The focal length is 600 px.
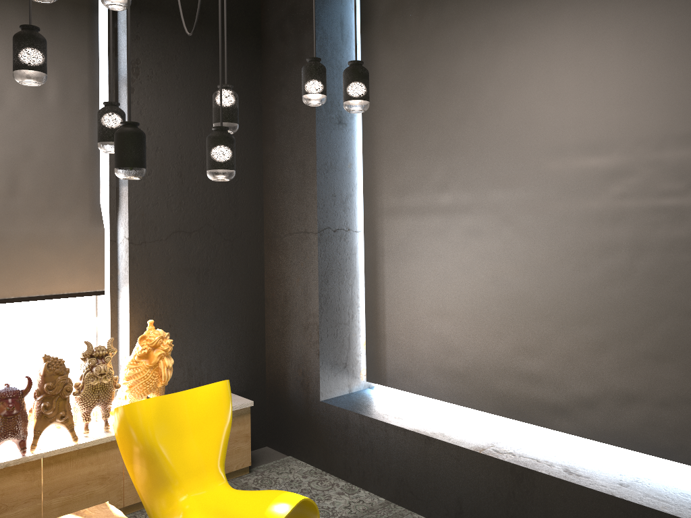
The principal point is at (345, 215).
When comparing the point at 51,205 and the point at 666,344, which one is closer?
the point at 666,344

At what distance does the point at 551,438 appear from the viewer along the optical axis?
3.47 meters

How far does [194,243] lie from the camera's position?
440cm

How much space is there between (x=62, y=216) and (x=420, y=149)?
2.46m

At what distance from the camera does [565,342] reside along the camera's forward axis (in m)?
3.35

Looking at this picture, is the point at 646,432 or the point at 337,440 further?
the point at 337,440

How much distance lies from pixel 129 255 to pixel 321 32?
2.10m

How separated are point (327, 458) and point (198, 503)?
1.43 metres

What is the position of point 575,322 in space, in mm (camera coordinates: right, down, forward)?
(1276, 589, 3306)

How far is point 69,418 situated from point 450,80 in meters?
3.11

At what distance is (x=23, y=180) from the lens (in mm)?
3853

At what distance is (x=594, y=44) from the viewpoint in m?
3.23

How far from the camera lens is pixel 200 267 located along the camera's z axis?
4428 millimetres

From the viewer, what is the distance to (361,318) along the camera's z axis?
4.58 metres

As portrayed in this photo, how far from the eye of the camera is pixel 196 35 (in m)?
4.46

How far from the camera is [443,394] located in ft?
13.1

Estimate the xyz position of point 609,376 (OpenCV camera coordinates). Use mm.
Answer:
(1401, 854, 3166)

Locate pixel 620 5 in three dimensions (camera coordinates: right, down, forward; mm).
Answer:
(1440, -1104, 3125)

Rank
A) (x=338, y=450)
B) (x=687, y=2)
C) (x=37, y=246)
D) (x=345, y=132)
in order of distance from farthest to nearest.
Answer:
(x=345, y=132) > (x=338, y=450) > (x=37, y=246) > (x=687, y=2)

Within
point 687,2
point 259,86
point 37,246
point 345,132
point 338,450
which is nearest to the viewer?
point 687,2

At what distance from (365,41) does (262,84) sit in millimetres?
907

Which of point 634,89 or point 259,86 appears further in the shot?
point 259,86

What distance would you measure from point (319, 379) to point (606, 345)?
199 cm
